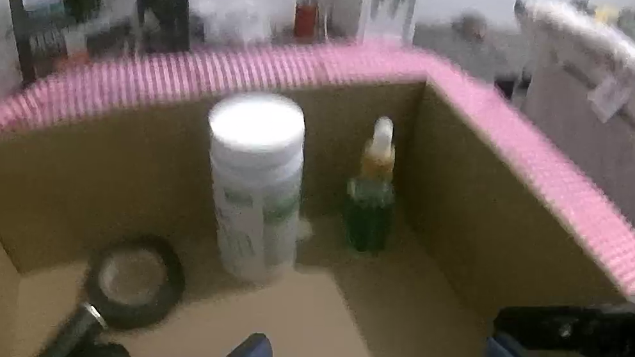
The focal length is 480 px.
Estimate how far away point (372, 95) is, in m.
0.31
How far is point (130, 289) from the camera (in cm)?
26.9
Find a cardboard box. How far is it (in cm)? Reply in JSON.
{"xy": [376, 341], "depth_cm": 28.8}
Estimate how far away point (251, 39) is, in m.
1.61
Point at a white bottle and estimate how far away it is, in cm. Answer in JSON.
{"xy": [255, 130], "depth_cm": 24.2}
